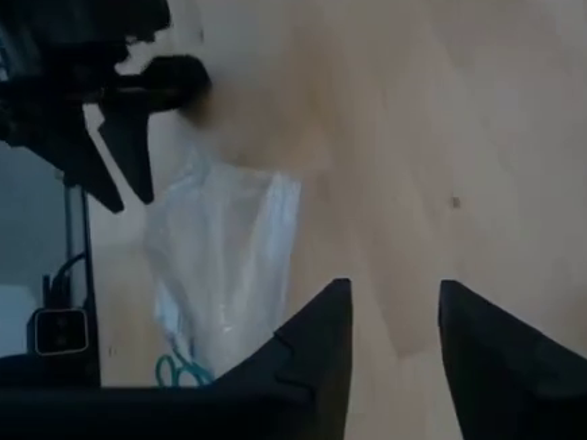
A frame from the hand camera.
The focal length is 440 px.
Operator: Could you work out the distance between the spot at 30,177 and the spot at 213,185 (cm)? Return JSON.
Robot: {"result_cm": 296.2}
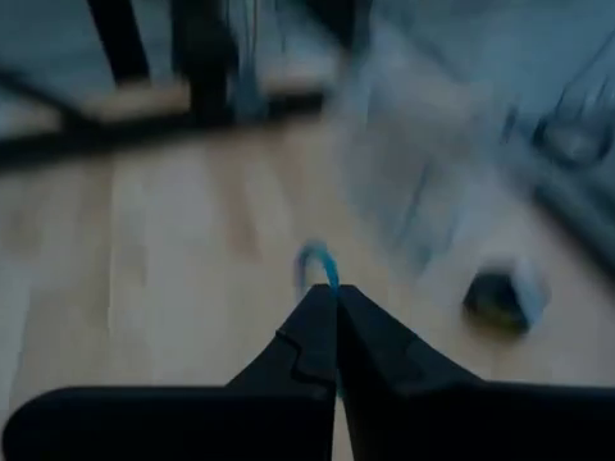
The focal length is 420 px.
Operator: Could you work out the distance between the spot at 586,59 and the spot at 467,54 (cm)? Return JSON.
Robot: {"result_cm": 61.3}
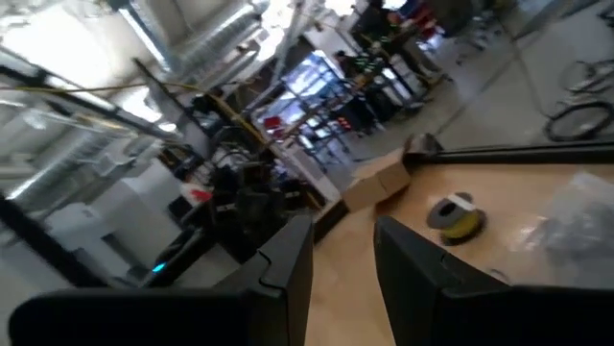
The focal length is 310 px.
Operator: Could you work out the distance between the spot at 413,257 and the spot at 209,116 (cm)? Return JSON.
Robot: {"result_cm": 142.7}
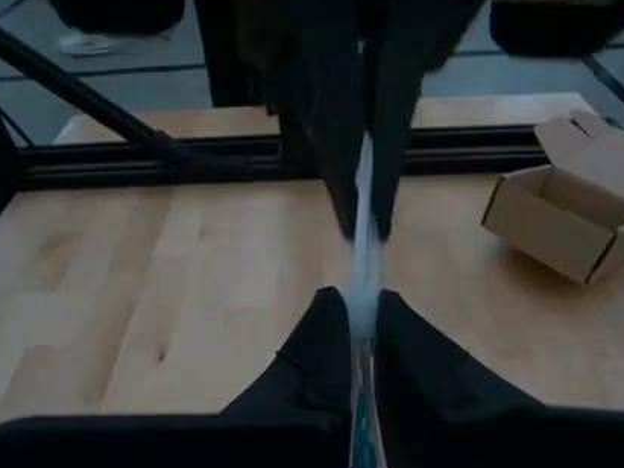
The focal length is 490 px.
Operator: Could you work out the distance between the spot at 450,6 and the spot at 412,184 (cm)? Return JSON.
Robot: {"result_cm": 44.1}
